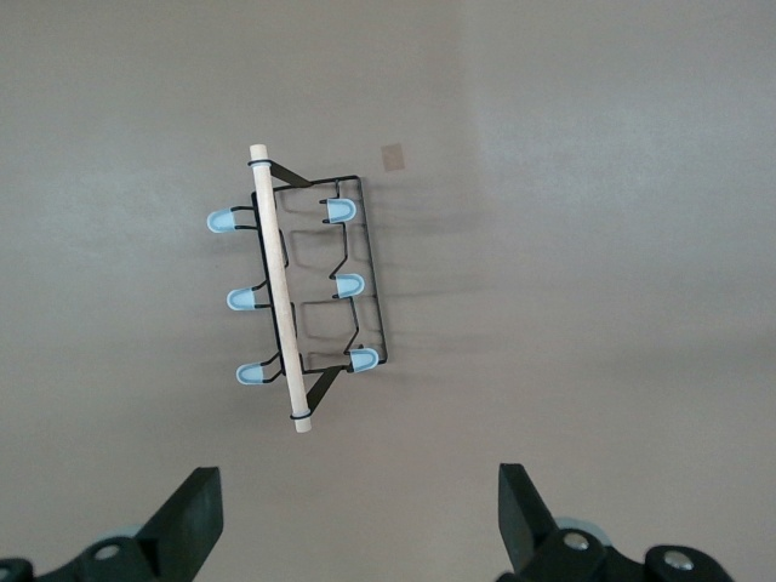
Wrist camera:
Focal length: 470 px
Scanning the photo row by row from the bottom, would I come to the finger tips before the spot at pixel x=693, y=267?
Yes.

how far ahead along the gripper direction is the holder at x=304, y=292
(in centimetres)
41.6 cm.

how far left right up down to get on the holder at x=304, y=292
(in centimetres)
9.7 cm to the left, 3.0 cm up.

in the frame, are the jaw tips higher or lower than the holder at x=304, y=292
Lower.

